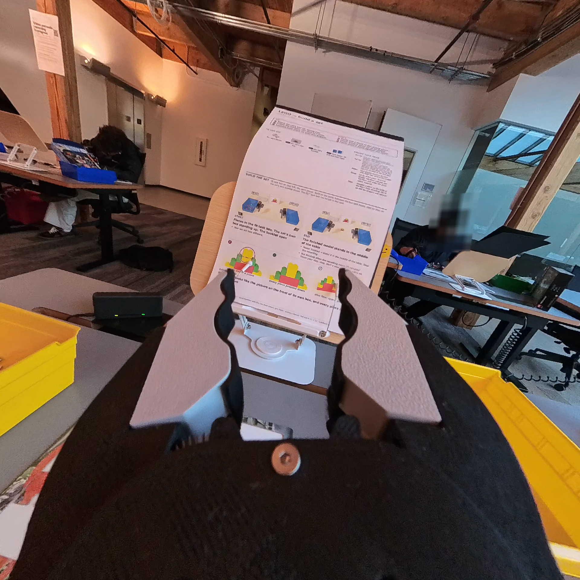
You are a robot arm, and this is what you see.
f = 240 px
How far off is the spot at pixel x=14, y=95 from whoever took this picture?
A) 6 ft B) 3 ft C) 14 ft
Answer:
C
How far off is the spot at pixel x=578, y=3 from whoever took this picture?
A) 4 ft B) 8 ft
Answer:
B
How far off is the spot at pixel x=420, y=114 from whoever took this picture?
A) 25 ft B) 12 ft C) 6 ft D) 3 ft
Answer:
B
How far off is the spot at pixel x=493, y=29 from whoever took this picture?
A) 20 ft B) 14 ft C) 9 ft
Answer:
C
How far off is the spot at pixel x=455, y=336 from whoever took this picture?
A) 14 ft B) 8 ft
Answer:
B
How far off is the spot at pixel x=37, y=109 from whoever took this picture?
A) 7 ft B) 14 ft
Answer:
B
